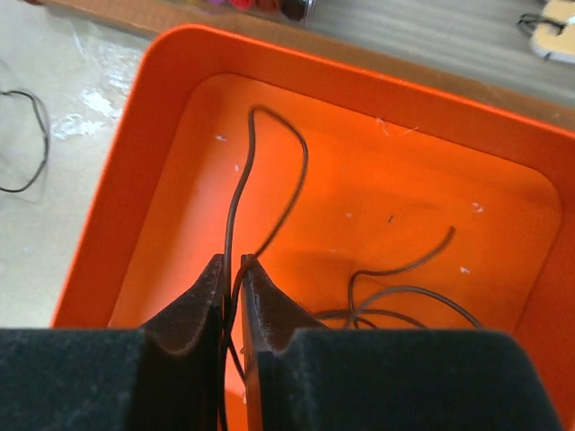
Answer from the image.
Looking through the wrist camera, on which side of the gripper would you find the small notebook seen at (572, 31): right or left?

right

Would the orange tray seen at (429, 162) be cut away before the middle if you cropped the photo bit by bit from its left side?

no

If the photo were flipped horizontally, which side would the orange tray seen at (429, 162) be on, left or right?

left

